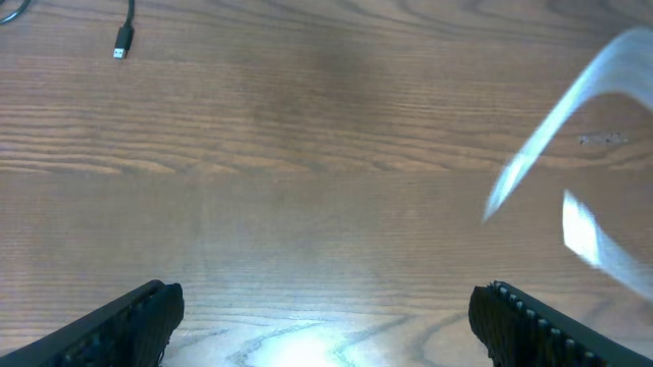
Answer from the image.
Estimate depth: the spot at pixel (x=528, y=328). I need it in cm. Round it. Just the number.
8

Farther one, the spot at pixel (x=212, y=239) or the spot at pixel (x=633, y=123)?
spot at pixel (x=633, y=123)

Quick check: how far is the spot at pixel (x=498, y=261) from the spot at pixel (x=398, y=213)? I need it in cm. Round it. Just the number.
15

